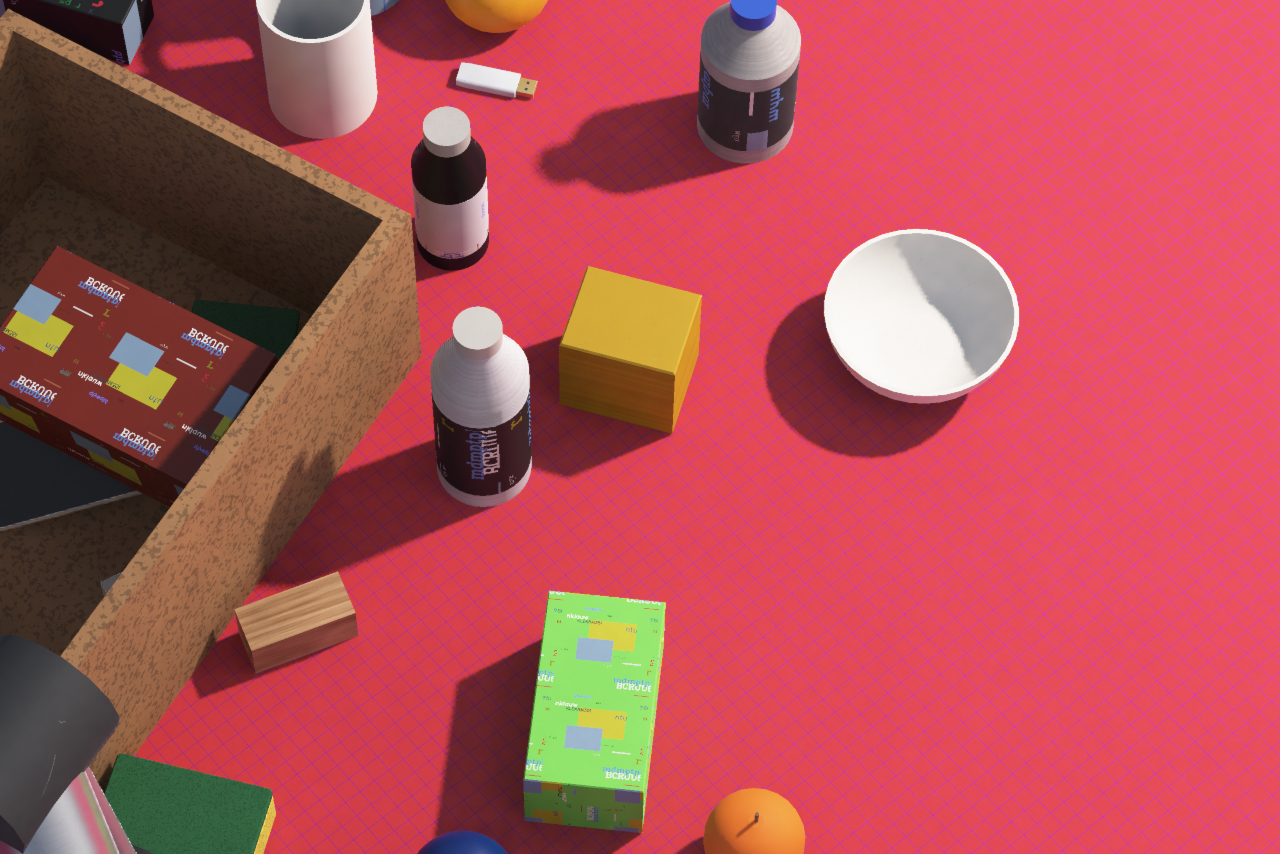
Query: For this image, determine the depth of the box at x=122, y=376. I need it in feet.
Result: 7.3 ft
Query: Tell me the distance between the box at x=122, y=376 and the bottle at x=450, y=192. I need it in feet.
Result: 0.8 ft
Query: At what distance from the camera does pixel x=1176, y=726 appear? I need it in feet.
Result: 7.4 ft
